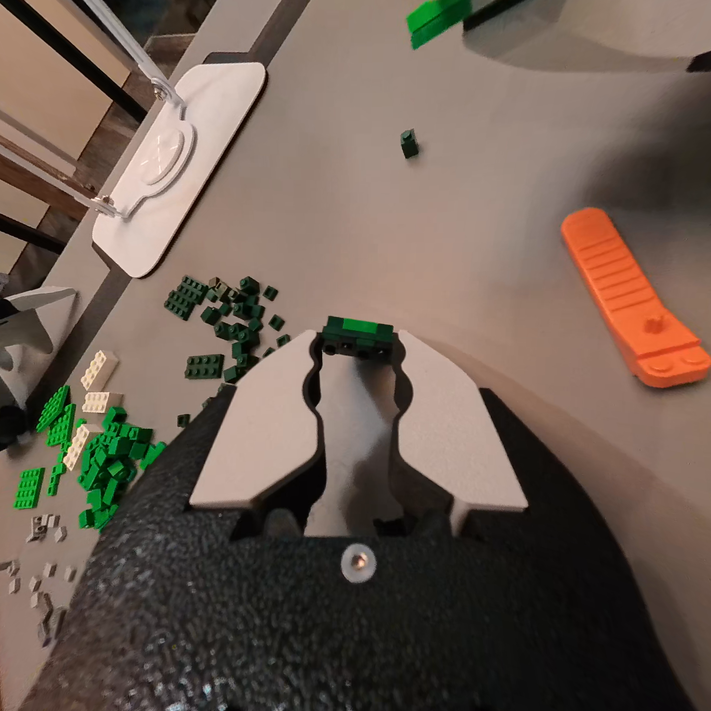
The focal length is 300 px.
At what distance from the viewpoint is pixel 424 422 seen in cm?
8.2

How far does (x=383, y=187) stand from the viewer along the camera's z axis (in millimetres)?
177

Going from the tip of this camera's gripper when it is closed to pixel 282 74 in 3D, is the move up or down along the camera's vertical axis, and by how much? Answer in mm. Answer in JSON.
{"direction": "up", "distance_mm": 233}

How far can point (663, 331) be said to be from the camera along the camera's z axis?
0.098m

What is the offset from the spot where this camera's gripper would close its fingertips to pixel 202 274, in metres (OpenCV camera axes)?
(-0.121, -0.055, 0.092)

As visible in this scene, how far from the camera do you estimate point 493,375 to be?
12.6 cm

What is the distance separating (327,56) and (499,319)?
0.839ft

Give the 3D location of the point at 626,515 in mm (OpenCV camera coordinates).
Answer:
(89, 52, 98)

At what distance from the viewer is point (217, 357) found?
19.8cm

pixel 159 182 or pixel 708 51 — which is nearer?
pixel 708 51

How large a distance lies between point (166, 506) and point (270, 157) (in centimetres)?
25.7

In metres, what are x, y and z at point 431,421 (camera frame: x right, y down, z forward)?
(0.021, 0.018, 0.082)

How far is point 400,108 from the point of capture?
7.35 inches

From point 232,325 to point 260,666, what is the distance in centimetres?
17.4

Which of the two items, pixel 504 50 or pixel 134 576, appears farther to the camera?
pixel 504 50

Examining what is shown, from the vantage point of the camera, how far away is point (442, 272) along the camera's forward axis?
0.148 meters

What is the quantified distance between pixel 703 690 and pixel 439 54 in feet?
0.980

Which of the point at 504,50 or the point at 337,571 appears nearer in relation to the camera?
the point at 337,571

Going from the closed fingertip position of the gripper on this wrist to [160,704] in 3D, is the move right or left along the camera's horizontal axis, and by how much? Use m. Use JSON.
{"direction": "left", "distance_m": 0.024}

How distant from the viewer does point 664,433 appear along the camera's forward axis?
99 millimetres

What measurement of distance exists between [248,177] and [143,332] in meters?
0.155

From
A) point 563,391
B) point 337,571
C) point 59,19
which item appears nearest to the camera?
point 337,571

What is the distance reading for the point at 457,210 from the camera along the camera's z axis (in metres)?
0.152

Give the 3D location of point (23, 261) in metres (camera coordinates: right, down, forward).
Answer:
(-2.858, -0.804, 2.565)

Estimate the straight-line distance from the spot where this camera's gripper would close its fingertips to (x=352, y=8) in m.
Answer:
0.279

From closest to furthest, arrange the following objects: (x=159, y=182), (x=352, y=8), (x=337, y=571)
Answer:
1. (x=337, y=571)
2. (x=352, y=8)
3. (x=159, y=182)

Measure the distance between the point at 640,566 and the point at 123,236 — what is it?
17.02 inches
